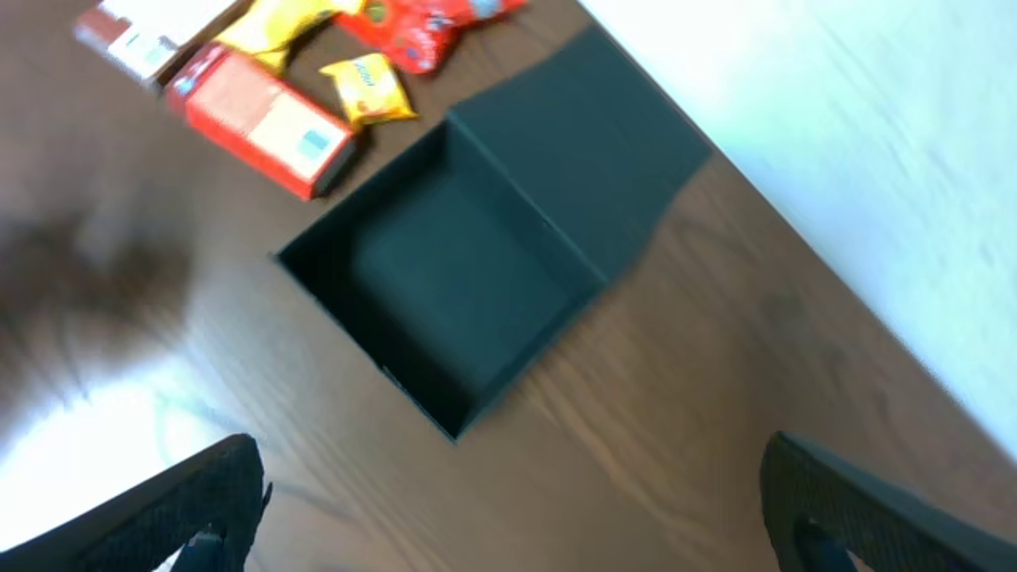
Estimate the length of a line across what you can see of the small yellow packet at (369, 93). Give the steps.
Physical size ≈ 6.4 cm
Opposite edges: (352, 60), (383, 121)
Apparent size = sqrt((383 - 352)^2 + (121 - 60)^2) = 68 px
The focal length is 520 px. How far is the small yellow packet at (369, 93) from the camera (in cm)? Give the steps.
Depth = focal length * physical size / apparent size = 520 * 6.4 / 68 = 48.9 cm
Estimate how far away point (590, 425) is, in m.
0.493
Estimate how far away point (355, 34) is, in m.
0.504
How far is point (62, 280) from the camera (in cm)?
41.7
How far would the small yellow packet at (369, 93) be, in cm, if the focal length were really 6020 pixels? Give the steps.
Depth = focal length * physical size / apparent size = 6020 * 6.4 / 68 = 566.6 cm
